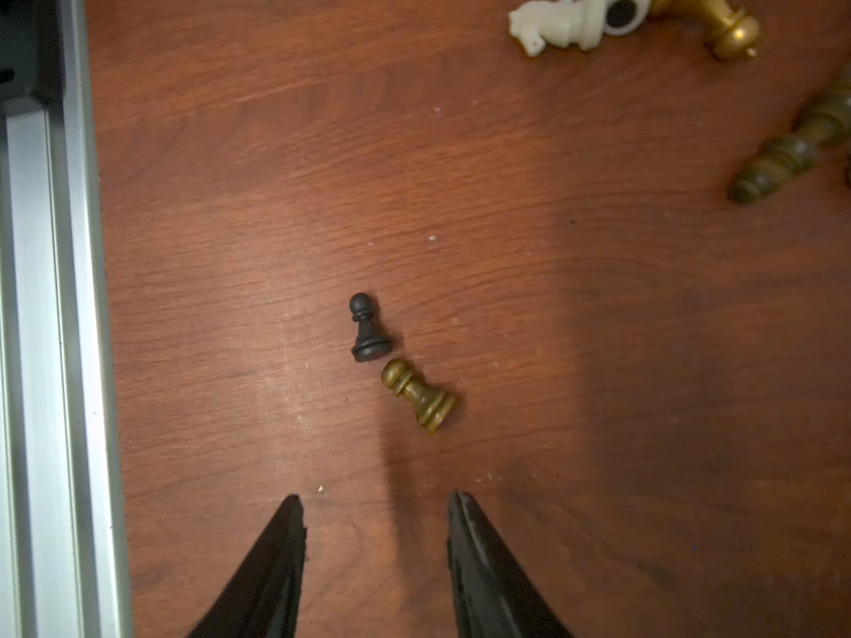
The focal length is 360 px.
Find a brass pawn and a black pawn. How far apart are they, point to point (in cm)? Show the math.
Brass pawn: at (420, 395), depth: about 13.1 cm
Black pawn: at (367, 328), depth: about 13.2 cm
Gap in the image plane: about 3.0 cm
Depth gap = 13.2 - 13.1 = 0.1 cm
Straight-line distance = sqrt(gap in the image plane^2 + depth gap^2) = sqrt(3.0^2 + 0.1^2) = 3.0 cm
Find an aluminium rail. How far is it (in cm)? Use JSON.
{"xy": [26, 331], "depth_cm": 16.2}
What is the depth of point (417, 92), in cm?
14.2
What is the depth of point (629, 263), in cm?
13.2
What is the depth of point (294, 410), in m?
0.144
